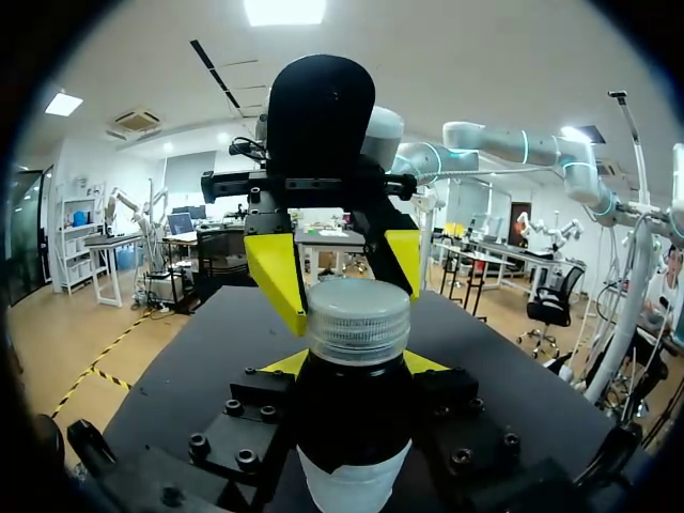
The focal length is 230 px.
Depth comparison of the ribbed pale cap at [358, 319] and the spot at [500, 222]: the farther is the spot at [500, 222].
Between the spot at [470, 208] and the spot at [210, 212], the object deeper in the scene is the spot at [470, 208].
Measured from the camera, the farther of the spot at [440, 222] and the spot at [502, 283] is the spot at [440, 222].
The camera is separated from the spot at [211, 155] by 3.4 meters.
